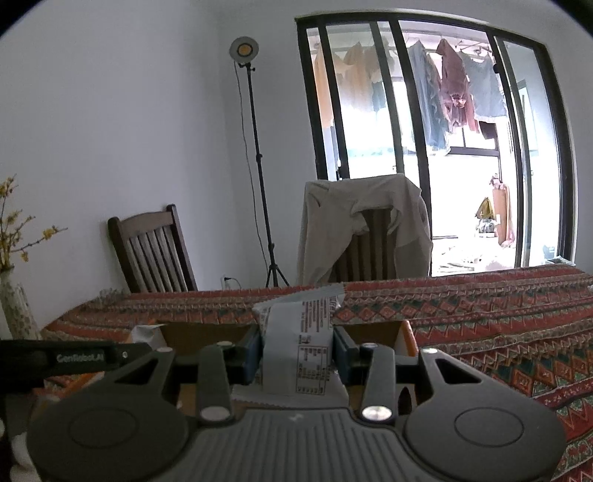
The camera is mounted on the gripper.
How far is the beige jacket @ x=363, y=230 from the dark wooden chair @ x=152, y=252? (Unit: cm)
83.0

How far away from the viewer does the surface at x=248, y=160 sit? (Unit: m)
1.735

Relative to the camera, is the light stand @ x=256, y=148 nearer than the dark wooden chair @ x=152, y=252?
No.

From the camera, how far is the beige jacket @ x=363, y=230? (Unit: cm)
107.3

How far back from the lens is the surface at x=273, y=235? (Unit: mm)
1863

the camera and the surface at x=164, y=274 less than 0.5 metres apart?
No.

